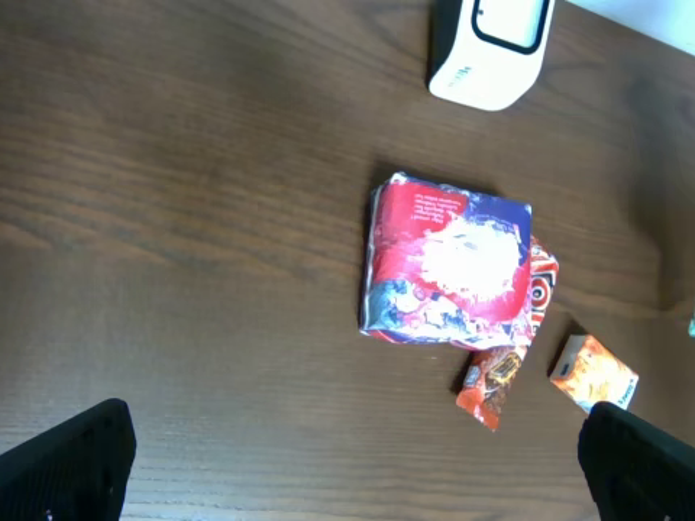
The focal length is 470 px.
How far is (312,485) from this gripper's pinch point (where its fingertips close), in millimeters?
285

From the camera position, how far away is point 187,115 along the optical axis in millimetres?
352

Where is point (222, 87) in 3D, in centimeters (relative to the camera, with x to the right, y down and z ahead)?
(-9.7, -13.3, 36.4)

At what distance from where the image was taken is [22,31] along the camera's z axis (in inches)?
12.61

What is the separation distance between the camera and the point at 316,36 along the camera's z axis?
0.398 metres

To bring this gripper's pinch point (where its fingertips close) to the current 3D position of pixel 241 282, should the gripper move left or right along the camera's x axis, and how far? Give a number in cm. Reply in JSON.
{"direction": "left", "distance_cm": 7.9}

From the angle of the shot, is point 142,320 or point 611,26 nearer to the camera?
point 142,320

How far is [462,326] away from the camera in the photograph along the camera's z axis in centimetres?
33.9

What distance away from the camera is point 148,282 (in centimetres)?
32.6

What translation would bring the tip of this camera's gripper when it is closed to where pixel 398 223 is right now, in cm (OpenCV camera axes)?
(3.7, -6.1, 24.5)

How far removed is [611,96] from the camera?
52.0 cm

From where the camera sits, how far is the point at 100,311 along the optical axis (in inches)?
12.34

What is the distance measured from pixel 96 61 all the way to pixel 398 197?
0.237 m

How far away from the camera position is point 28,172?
1.017ft

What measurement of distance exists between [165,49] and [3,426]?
27.7 centimetres

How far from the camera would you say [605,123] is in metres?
0.510

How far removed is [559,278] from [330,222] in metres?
0.239

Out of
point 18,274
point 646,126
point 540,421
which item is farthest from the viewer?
point 646,126

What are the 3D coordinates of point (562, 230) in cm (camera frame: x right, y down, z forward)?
(21.5, -3.0, 46.7)

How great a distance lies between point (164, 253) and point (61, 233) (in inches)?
2.56

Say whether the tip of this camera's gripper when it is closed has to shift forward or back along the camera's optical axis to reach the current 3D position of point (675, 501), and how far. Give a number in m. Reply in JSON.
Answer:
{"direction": "back", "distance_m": 0.028}

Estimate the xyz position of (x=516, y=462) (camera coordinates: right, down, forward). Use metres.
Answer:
(0.149, 0.179, 0.410)

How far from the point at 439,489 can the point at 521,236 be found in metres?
0.216

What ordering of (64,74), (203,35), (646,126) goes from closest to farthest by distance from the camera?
(64,74) < (203,35) < (646,126)

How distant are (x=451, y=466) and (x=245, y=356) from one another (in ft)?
0.640

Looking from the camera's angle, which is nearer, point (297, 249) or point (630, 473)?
point (630, 473)
